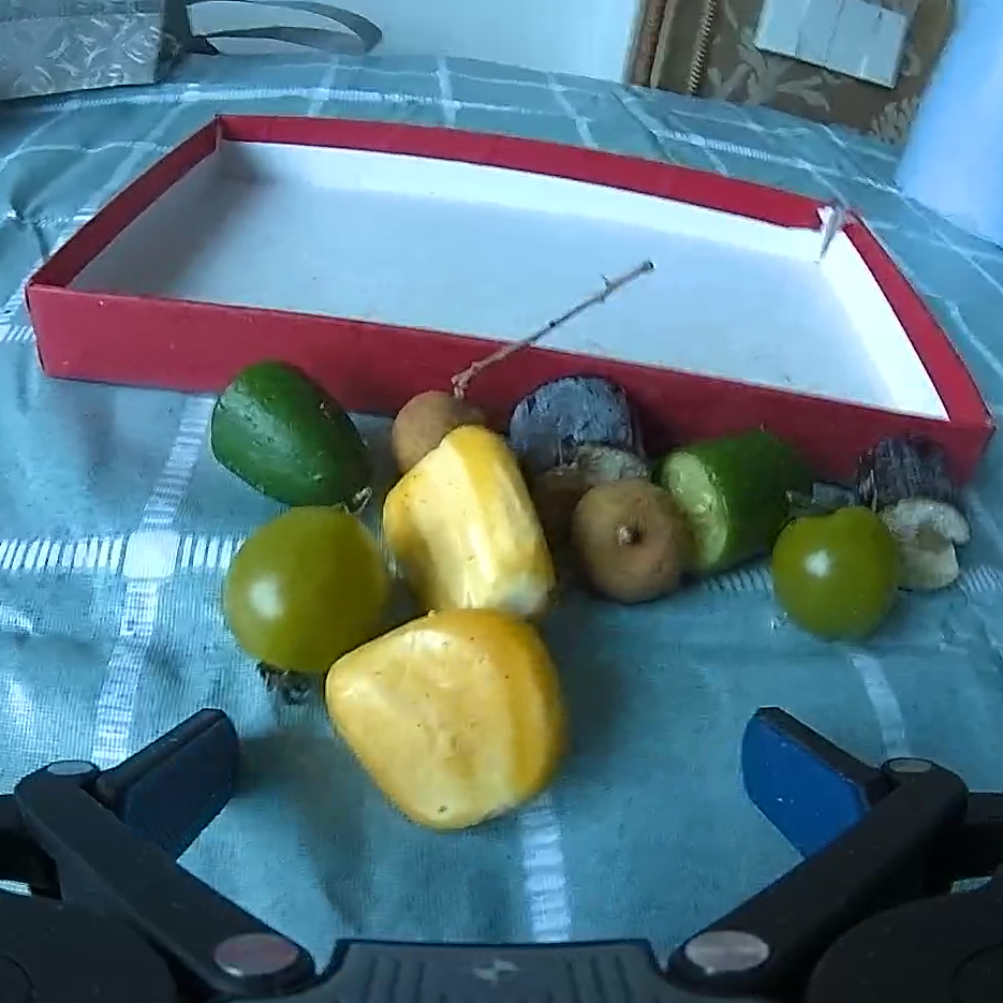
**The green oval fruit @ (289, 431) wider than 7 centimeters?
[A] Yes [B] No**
[B] No

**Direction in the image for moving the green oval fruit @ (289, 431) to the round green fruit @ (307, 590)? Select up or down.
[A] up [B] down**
[B] down

